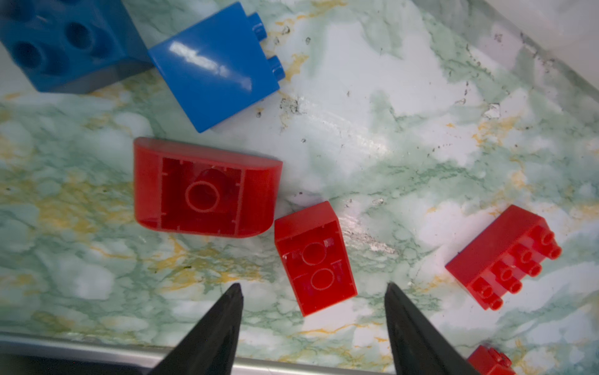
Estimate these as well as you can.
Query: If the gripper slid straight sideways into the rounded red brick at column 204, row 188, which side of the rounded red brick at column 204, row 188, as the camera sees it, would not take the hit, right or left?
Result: Left
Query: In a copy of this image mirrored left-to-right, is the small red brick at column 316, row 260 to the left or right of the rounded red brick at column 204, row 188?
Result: Left
